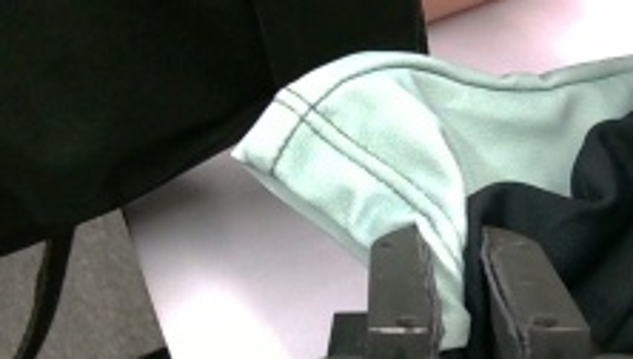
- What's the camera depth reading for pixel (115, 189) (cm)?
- About 19.7 centimetres.
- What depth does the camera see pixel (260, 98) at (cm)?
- About 19.9 centimetres.
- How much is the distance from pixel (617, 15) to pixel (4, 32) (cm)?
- About 23.6 centimetres.
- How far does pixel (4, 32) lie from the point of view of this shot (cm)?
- About 16.6 centimetres.
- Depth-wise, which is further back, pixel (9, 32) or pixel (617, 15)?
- Pixel (617, 15).
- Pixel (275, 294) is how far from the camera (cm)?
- About 20.0 centimetres.
